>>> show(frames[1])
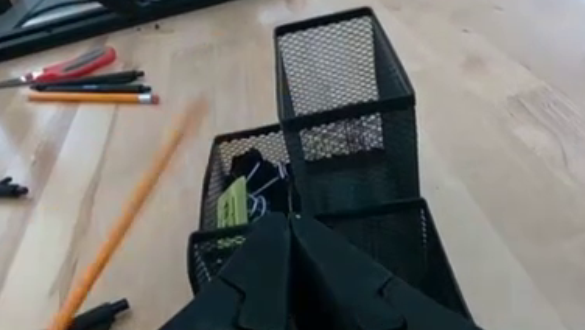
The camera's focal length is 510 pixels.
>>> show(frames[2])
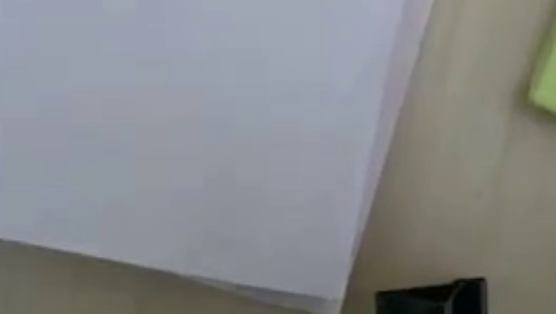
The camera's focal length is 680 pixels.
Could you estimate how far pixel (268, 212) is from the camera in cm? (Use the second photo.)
10.9 cm.
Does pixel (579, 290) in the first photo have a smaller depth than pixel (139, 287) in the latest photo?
No.
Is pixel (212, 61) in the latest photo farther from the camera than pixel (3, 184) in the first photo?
No.
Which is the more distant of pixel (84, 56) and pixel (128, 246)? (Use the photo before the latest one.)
Pixel (84, 56).
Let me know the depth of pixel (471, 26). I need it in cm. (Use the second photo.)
11.6 cm.
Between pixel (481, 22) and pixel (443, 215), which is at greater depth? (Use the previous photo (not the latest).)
Pixel (481, 22).
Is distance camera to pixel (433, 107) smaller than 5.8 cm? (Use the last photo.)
No.
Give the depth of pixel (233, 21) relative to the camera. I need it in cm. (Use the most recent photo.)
11.0 cm.
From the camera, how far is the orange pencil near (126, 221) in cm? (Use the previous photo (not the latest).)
32.1 cm.
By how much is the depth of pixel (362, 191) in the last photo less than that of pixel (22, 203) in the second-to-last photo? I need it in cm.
24.7 cm.
